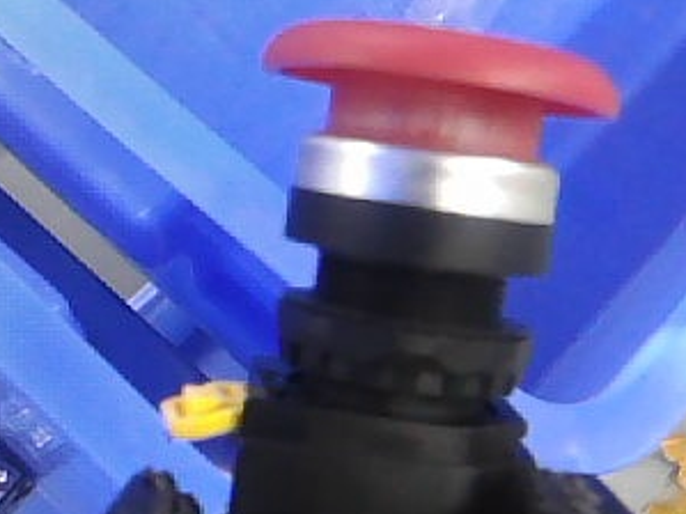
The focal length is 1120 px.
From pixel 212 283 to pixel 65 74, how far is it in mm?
58

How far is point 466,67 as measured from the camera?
0.347ft

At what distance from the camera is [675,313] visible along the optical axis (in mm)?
239

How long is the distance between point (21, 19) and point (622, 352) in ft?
0.485

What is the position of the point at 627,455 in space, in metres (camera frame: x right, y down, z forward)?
(0.058, 0.040, 0.226)

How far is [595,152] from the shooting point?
430 millimetres

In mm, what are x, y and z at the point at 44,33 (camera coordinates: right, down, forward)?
(-63, -47, 240)

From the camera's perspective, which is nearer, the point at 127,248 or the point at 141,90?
the point at 141,90

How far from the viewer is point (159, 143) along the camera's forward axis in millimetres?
234

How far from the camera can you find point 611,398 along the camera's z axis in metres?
0.230

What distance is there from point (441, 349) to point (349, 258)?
13mm

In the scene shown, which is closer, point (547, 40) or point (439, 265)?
point (439, 265)

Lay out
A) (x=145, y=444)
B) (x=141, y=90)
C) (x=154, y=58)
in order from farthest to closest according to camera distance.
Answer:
(x=154, y=58) → (x=141, y=90) → (x=145, y=444)

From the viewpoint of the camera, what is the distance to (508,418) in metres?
0.118

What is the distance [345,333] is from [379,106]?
0.023 metres

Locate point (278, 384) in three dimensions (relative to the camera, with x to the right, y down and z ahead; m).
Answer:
(-0.007, 0.013, 0.114)

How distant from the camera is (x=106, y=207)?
0.257 metres

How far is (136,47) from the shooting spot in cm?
42.0

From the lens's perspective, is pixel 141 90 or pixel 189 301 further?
pixel 189 301

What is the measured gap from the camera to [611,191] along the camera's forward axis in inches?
16.60

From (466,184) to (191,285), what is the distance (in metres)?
0.165

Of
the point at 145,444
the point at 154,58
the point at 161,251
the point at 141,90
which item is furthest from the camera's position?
the point at 154,58

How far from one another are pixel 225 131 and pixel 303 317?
0.308 meters
